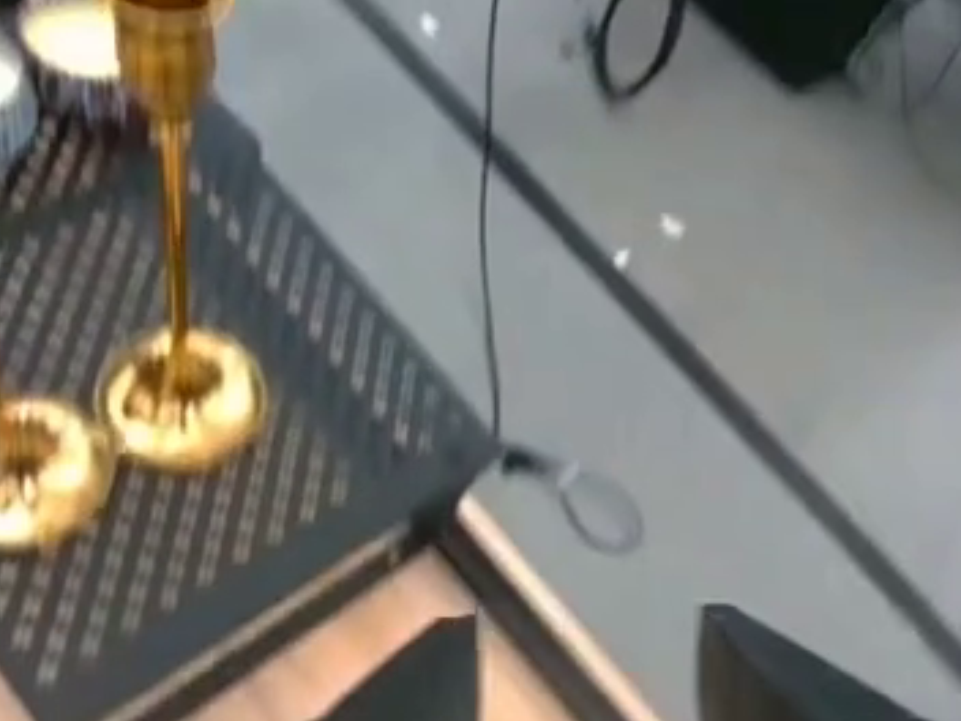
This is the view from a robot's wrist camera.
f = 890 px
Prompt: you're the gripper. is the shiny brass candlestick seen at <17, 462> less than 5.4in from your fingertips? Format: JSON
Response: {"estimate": false}

